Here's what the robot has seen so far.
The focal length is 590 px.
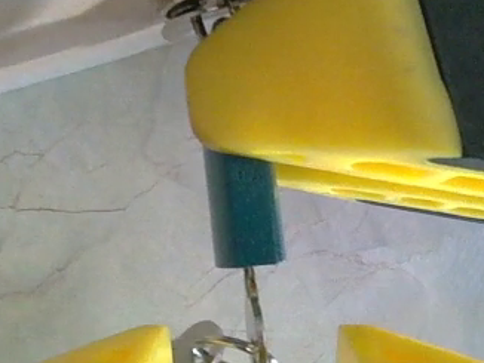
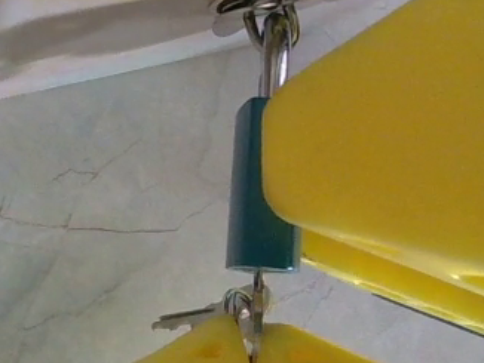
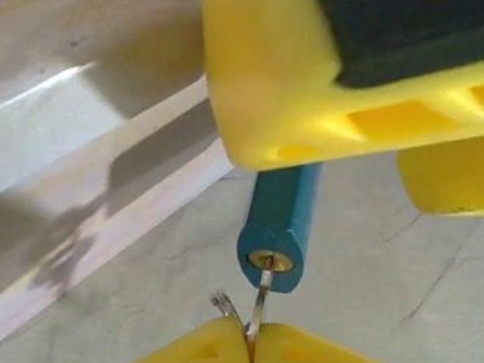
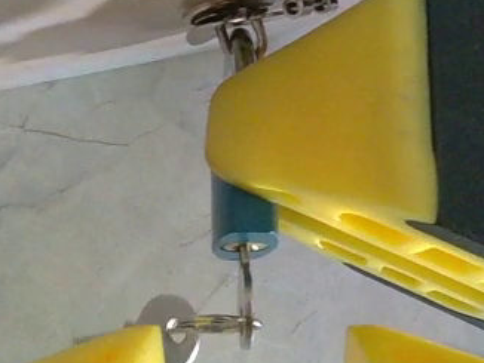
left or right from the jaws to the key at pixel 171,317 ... left
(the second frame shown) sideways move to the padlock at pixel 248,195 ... left by 1 millimetre
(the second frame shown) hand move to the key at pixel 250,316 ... left by 1 millimetre / up by 7 millimetres / forward by 2 millimetres
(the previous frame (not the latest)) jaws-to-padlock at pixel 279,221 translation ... right by 4 millimetres / up by 22 millimetres / forward by 5 millimetres
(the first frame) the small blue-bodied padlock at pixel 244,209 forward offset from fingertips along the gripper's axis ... 6 millimetres
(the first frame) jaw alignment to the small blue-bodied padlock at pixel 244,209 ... left by 2 millimetres / up by 24 millimetres
